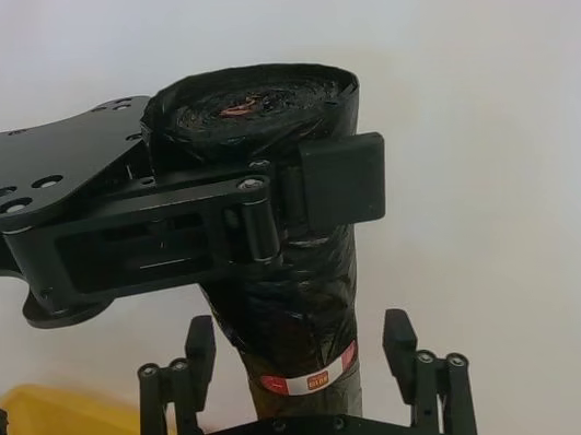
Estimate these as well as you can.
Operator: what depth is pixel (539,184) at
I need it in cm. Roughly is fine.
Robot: 22 cm
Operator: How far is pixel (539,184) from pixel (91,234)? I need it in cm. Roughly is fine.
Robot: 22 cm
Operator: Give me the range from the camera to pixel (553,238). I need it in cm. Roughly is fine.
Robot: 23 cm
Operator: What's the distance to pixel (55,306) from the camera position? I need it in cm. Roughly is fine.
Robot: 8 cm
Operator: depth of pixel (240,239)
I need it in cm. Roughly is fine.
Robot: 8 cm
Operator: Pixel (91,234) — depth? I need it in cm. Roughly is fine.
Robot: 8 cm
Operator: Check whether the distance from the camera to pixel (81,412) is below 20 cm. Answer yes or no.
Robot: no
